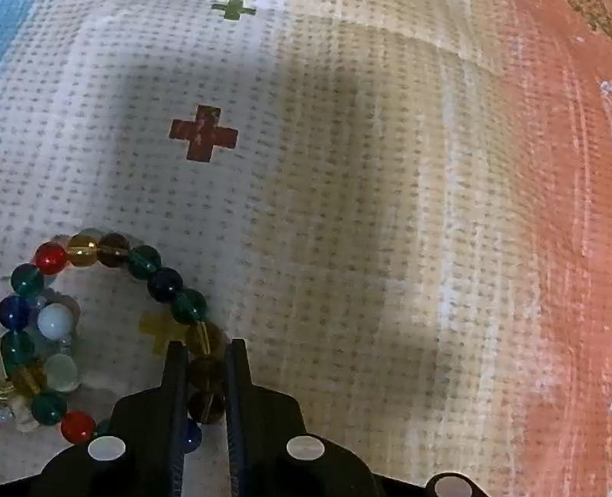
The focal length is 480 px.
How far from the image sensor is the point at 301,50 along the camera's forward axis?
0.157 metres

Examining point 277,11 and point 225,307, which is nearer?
point 225,307

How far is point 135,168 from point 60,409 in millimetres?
74

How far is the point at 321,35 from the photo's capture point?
161mm

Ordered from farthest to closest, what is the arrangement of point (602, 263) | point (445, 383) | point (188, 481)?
point (602, 263)
point (445, 383)
point (188, 481)

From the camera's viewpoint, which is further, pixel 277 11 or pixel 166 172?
pixel 277 11

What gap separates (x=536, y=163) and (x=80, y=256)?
16.1cm

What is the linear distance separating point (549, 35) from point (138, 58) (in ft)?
0.611

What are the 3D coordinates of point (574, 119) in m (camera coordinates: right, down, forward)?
(0.118, -0.053, 0.175)

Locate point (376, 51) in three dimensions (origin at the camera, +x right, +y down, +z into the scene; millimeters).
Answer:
(28, -72, 163)

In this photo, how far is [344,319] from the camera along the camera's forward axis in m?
0.132

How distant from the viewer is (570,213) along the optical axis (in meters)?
0.160

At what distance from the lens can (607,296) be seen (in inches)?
6.08

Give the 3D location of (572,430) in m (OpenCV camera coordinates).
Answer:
(0.095, 0.061, 0.137)

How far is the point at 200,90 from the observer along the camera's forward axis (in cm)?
14.5

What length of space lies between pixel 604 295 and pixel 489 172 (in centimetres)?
6.7

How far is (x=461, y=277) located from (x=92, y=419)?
0.377ft

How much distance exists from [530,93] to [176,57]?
140 mm

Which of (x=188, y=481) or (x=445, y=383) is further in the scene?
(x=445, y=383)

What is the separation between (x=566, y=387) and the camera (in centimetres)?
14.0

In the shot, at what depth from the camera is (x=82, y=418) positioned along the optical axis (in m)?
0.110

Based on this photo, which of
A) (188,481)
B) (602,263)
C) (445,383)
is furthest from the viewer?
(602,263)

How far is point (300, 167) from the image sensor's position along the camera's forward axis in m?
0.143
